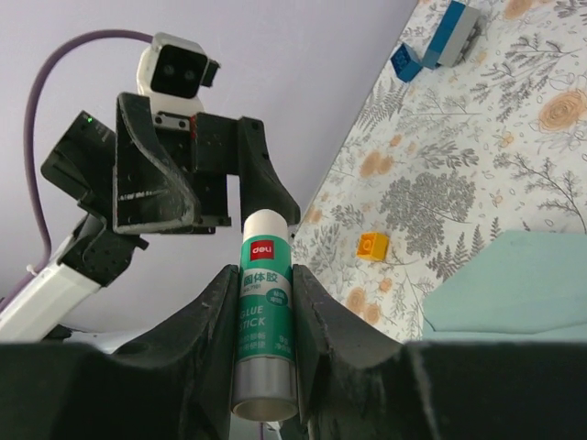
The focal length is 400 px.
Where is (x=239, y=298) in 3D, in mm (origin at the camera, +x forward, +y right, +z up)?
(130, -18, -26)

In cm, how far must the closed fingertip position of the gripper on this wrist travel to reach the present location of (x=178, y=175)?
11.6

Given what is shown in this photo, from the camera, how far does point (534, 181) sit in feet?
1.219

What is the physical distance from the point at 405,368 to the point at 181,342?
0.052 metres

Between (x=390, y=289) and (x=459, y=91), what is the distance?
0.262 m

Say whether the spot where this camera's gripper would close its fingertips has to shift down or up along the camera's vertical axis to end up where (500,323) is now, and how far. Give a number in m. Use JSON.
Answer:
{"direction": "down", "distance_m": 0.068}

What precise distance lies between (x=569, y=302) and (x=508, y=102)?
226 mm

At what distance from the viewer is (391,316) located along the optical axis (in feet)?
1.507

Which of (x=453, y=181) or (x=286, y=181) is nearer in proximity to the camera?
(x=453, y=181)

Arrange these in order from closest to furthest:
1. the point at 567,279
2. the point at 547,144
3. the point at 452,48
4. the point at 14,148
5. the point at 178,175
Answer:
the point at 178,175 < the point at 567,279 < the point at 547,144 < the point at 452,48 < the point at 14,148

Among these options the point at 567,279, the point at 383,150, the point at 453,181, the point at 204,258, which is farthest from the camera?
the point at 204,258

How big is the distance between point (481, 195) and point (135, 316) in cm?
70.0

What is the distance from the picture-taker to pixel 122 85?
0.670 m

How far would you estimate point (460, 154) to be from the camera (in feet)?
1.517

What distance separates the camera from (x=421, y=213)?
48.4 cm

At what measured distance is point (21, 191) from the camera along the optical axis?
2.210 ft

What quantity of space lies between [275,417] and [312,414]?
3.1 centimetres

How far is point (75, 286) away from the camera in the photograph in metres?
0.412

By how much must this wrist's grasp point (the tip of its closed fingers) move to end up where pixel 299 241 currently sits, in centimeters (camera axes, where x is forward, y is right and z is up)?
(58.5, 2.0, -2.0)

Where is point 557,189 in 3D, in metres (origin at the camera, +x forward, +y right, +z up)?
(0.350, 0.223, 0.026)

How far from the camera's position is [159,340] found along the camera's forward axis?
77 mm

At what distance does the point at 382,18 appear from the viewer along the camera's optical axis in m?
0.772

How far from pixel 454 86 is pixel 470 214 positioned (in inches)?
7.73

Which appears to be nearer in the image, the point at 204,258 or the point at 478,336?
the point at 478,336

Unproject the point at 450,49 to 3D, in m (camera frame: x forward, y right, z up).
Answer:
(0.510, 0.196, 0.214)

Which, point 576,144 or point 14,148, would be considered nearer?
point 576,144

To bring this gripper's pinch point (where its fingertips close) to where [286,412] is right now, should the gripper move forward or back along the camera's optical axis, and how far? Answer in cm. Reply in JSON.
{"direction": "back", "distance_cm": 3.9}
